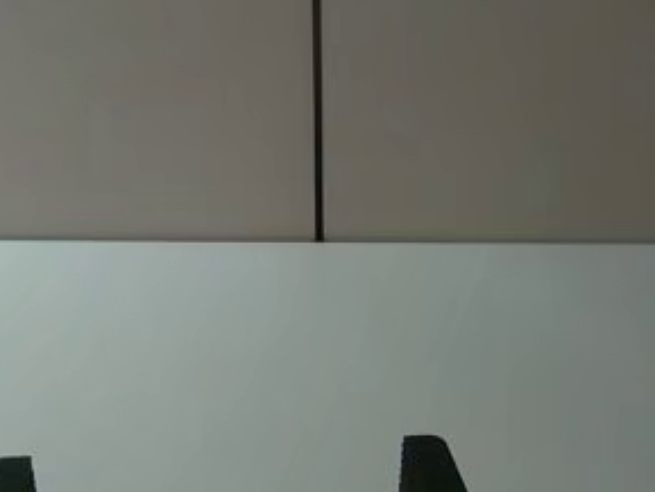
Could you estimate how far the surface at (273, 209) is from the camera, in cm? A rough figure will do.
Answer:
About 51 cm
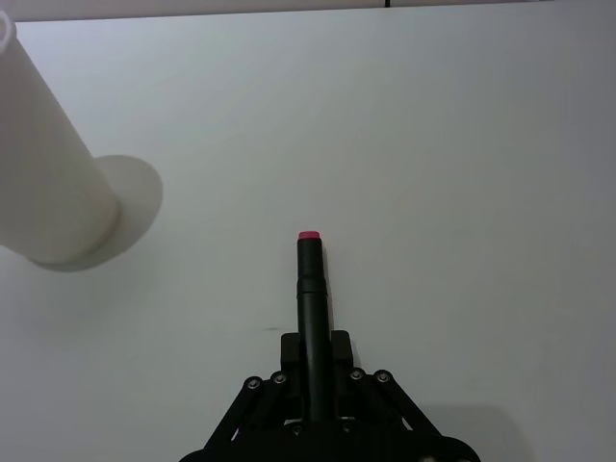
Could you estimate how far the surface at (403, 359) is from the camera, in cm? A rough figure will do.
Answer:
About 20 cm
